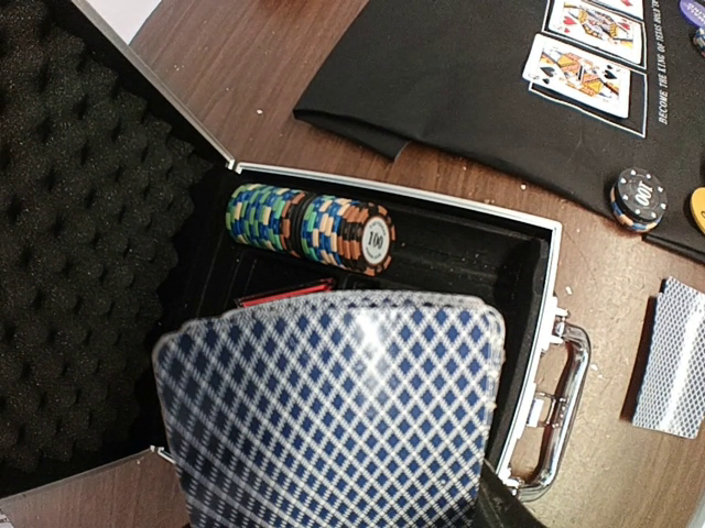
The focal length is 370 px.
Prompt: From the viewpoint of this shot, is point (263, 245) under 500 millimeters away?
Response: Yes.

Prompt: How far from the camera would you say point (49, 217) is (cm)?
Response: Somewhere near 11.3 centimeters.

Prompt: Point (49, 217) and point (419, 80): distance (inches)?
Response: 9.5 inches or so.

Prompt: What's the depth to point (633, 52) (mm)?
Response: The depth is 217 millimeters.

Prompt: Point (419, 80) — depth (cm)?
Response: Around 24.0 centimeters.

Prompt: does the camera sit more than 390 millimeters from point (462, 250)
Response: No.

